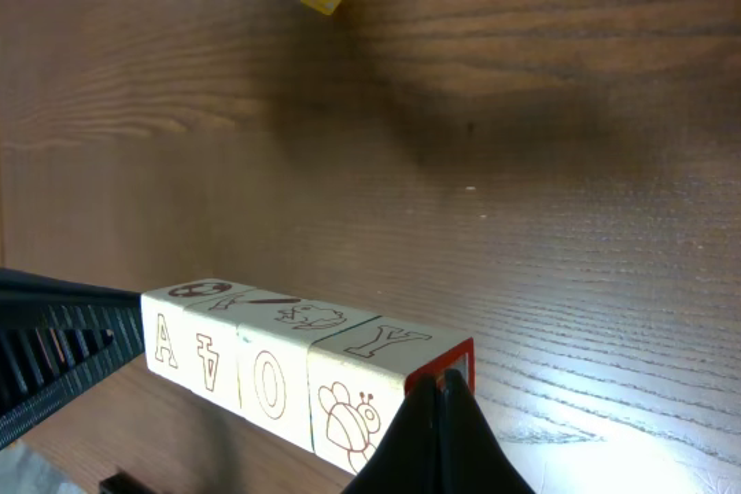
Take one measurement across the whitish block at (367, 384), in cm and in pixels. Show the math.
True span ≈ 4.1 cm
Edge pixels: (312, 425), (442, 331)
Span in pixels = √((442 − 312)² + (425 − 331)²) = 160 px
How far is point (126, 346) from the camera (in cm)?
16.2
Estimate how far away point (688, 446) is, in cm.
20.2
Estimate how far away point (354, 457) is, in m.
0.106
